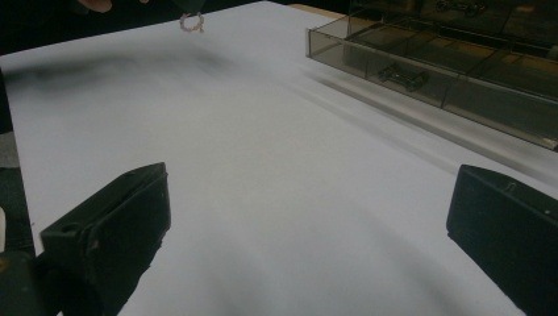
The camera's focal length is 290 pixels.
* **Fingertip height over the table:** 72mm
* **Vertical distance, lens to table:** 150mm
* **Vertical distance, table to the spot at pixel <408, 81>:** 44mm
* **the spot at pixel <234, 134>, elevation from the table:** 0mm
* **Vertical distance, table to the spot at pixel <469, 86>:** 54mm
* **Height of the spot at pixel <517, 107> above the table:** 49mm
